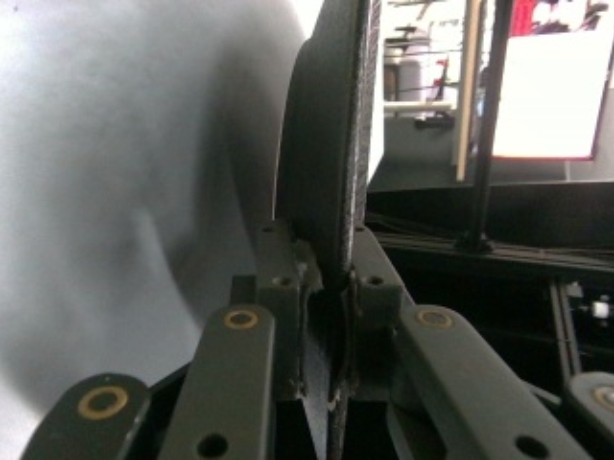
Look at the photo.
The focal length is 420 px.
Give the depth of the surface at (x=198, y=112) relative to the camera. Round it. Reply in plain English. Answer: The distance from the camera to the surface at (x=198, y=112) is 14 cm.
In terms of distance to the camera, which is greater: the surface at (x=217, y=148) or the surface at (x=179, y=29)? Reply in plain English. Answer: Between the surface at (x=217, y=148) and the surface at (x=179, y=29), the greater distance from the camera belongs to the surface at (x=217, y=148).
Please tell me the depth of the surface at (x=112, y=115) as seen from the camera. Round it. Reply in plain English. Answer: Measured from the camera, the surface at (x=112, y=115) is 10 cm away.
